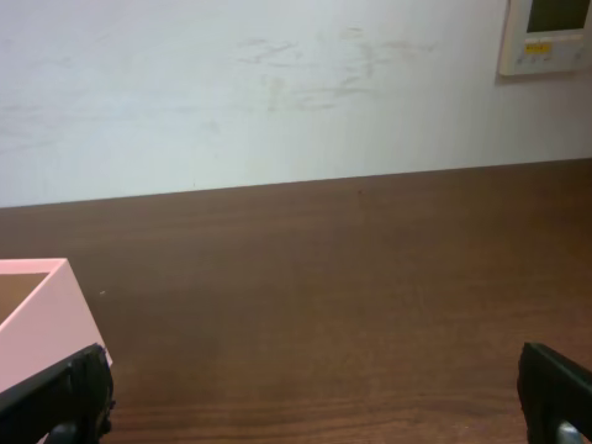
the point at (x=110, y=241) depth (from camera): 507 mm
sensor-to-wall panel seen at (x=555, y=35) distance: 554 mm
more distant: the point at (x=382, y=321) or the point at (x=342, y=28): the point at (x=342, y=28)
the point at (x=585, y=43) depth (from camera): 562 mm
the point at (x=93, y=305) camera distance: 397 mm
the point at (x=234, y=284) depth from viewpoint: 411 mm
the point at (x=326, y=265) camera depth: 428 mm
